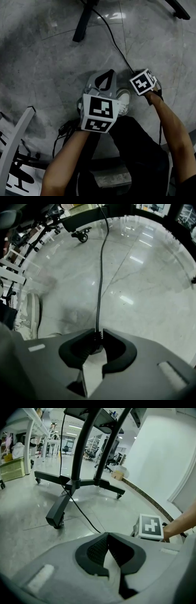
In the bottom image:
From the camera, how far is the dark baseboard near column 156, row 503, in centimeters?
Estimated at 82.9 cm.
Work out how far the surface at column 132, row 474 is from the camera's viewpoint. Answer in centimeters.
I'd say 114.1 cm.
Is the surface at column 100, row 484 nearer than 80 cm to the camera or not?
Yes.
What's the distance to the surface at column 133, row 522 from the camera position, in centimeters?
It's about 37.8 cm away.
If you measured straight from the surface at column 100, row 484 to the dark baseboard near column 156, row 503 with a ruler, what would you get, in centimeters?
Looks like 121.9 cm.
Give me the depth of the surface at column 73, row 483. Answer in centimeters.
Roughly 27.7 cm.
